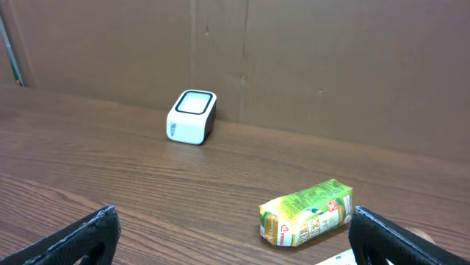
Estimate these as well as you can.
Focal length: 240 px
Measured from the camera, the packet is 29.7 cm away.
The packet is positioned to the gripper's right.
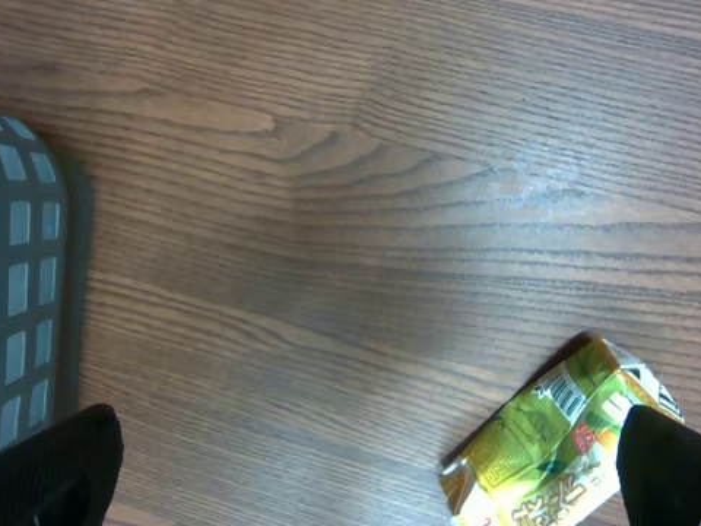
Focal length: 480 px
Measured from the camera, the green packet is 25.6 cm away.
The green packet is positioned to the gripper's right.
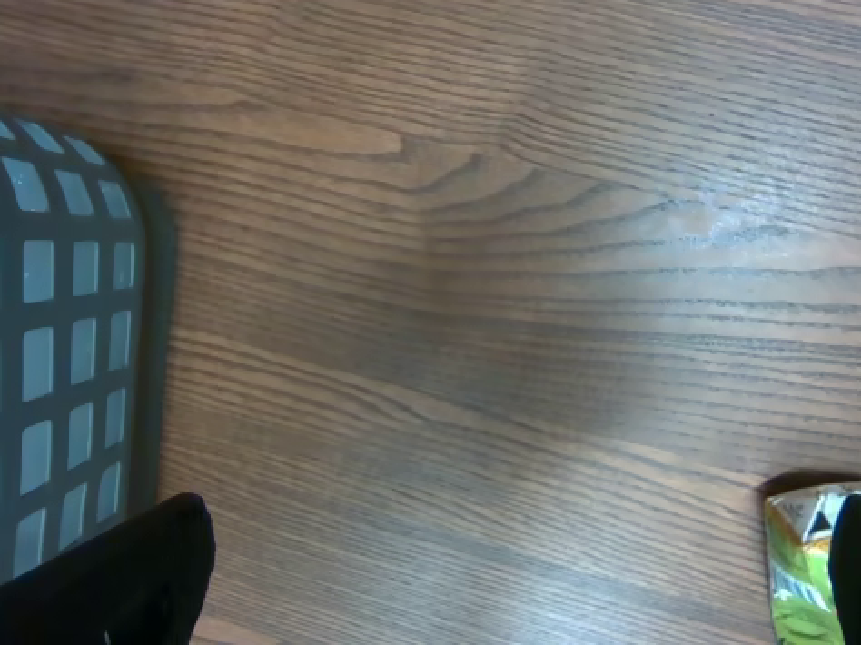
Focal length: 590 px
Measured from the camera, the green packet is 27.7 cm away.
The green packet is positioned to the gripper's right.
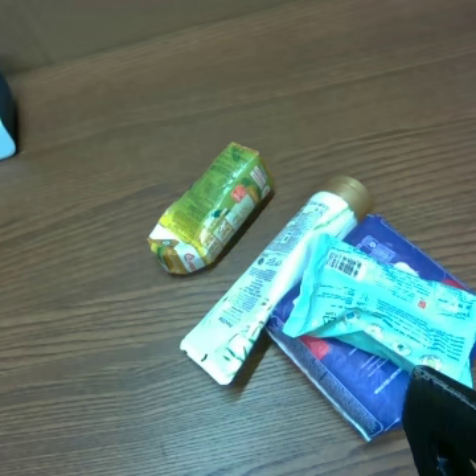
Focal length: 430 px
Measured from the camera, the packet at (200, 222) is 39.1 cm away.
